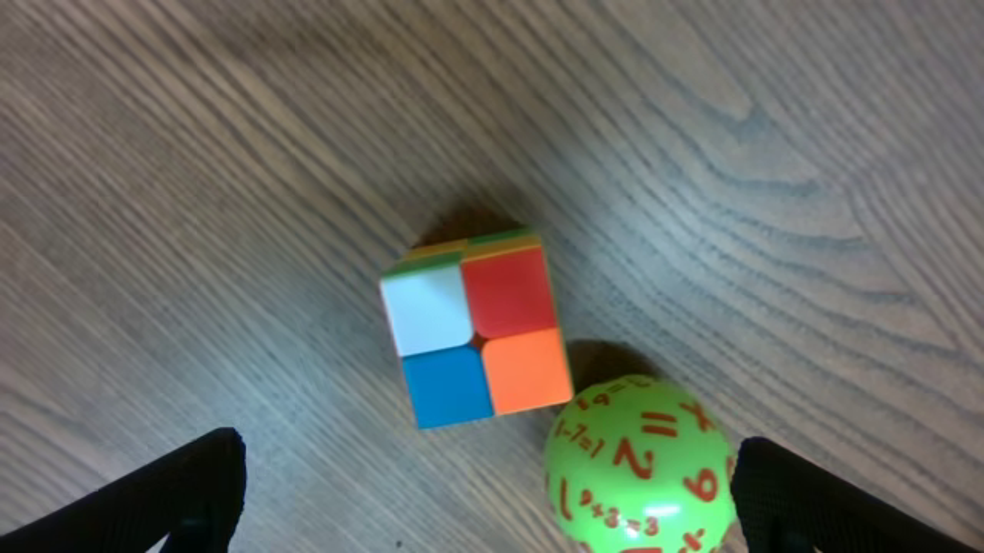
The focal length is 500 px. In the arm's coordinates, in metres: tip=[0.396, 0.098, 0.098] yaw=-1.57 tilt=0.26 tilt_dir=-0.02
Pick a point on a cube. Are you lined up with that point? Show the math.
Cube: at (472, 326)
Where the gripper would land: (490, 355)
Error right in the image ≈ -0.005 m
Error up in the image ≈ 0.009 m
Image right, in the arm's axes = (cos(yaw), sin(yaw)) = (cos(-1.57), sin(-1.57)) = (0.001, -1.000)
Image up, in the arm's axes = (-sin(yaw), cos(yaw)) = (1.000, 0.001)
Move = error right · image right + error up · image up = -0.005 · (0.001, -1.000) + 0.009 · (1.000, 0.001) = (0.009, 0.005) m
Target = tip + move = (0.396, 0.098) + (0.009, 0.005) = (0.405, 0.103) m
Length of the move = √(0.009² + 0.005²) = 0.010 m
Lined up (within 0.02 m)? 0.010 < 0.02, so yes
